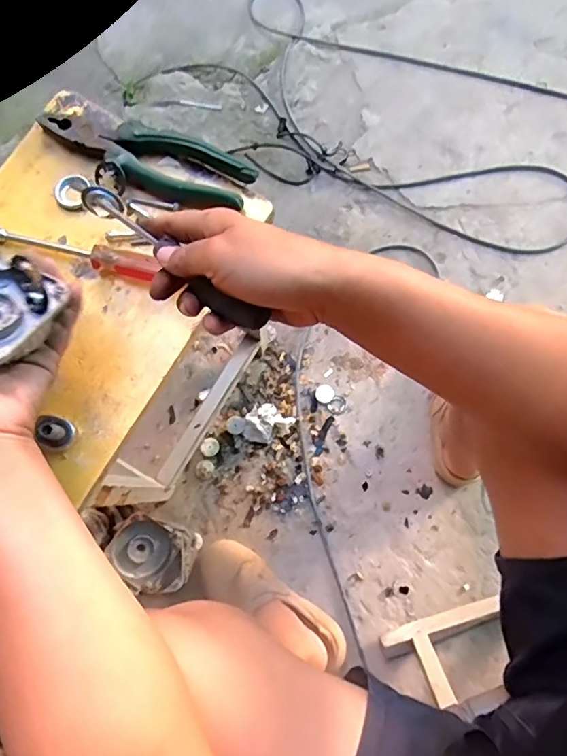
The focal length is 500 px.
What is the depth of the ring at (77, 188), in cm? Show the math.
Edge pixels: (72, 174), (72, 212)
Physical size across the view ~ 3.4 cm
Size in pixels = 212 - 174 = 38 px
Depth = focal length * physical size / size in pixels = 500 * 3.4 / 38 = 44.7 cm
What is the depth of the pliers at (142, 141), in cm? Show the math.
Edge pixels: (36, 120), (242, 198)
Physical size across the view ~ 19.7 cm
Size in pixels = sqrt((242 - 36)**2 + (198 - 120)**2) = 220 px
Depth = focal length * physical size / size in pixels = 500 * 19.7 / 220 = 44.8 cm
